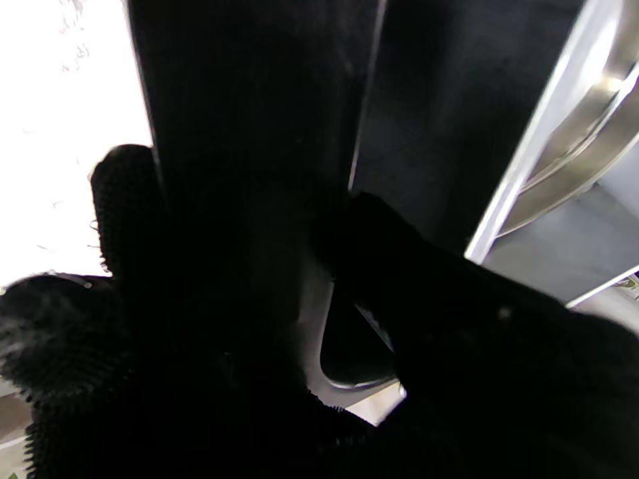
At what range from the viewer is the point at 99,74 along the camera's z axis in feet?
0.756

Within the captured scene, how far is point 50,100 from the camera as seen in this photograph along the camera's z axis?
0.229 meters

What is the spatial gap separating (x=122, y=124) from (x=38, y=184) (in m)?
0.086

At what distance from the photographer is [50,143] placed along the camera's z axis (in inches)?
9.82

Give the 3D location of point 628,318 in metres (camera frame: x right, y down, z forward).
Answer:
(0.969, 0.250, 1.231)

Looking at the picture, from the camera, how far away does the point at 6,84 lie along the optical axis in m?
0.210

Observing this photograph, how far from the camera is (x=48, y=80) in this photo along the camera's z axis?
0.718 feet

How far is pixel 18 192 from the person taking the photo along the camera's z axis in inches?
10.45

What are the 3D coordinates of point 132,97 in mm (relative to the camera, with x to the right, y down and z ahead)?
(-136, -103, 251)

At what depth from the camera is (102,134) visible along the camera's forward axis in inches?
10.30

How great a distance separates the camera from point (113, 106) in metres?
0.250
